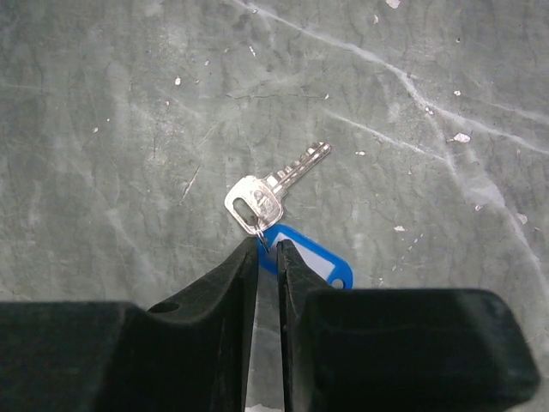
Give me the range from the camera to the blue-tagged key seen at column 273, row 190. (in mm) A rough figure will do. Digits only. 154
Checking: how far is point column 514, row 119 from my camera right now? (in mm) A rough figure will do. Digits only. 149
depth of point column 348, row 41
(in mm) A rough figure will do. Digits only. 150
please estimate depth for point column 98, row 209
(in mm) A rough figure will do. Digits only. 158
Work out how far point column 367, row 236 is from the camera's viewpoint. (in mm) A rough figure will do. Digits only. 153
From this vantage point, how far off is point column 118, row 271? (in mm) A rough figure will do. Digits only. 159
